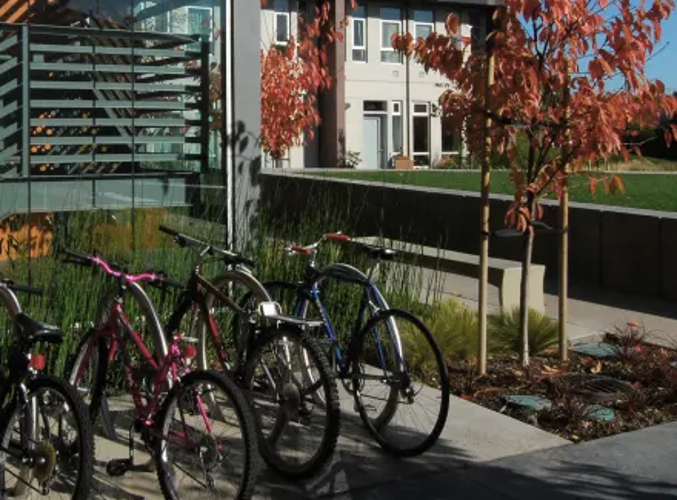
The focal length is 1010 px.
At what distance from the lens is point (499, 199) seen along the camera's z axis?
507 inches

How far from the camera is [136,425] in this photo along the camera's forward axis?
4.80 m

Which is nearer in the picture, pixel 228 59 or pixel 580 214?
pixel 228 59

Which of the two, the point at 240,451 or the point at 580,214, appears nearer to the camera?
the point at 240,451

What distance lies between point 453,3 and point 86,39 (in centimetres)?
3515

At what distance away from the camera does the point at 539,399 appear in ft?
21.3

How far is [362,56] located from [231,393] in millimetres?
36638

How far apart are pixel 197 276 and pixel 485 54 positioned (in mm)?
2808

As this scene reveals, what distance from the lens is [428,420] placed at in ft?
18.2

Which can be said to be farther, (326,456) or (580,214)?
(580,214)

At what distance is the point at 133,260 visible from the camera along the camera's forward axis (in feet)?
24.0

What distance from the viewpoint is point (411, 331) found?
626cm

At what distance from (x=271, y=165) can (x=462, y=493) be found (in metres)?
26.8

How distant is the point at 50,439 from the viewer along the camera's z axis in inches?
163

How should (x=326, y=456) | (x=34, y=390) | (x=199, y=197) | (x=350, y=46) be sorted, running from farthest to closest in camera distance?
(x=350, y=46)
(x=199, y=197)
(x=326, y=456)
(x=34, y=390)

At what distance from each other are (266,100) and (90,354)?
11096 mm

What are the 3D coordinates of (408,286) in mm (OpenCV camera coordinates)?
(567, 291, 8347)

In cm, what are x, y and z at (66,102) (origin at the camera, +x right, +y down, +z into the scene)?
(-206, -112, 753)

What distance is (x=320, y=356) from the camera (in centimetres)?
479

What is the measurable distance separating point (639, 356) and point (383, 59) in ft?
111

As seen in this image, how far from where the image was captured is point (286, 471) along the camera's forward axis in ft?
16.5

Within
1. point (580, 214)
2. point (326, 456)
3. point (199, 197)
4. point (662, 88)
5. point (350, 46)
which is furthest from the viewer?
point (350, 46)

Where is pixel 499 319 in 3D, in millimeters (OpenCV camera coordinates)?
(1265, 534, 8132)
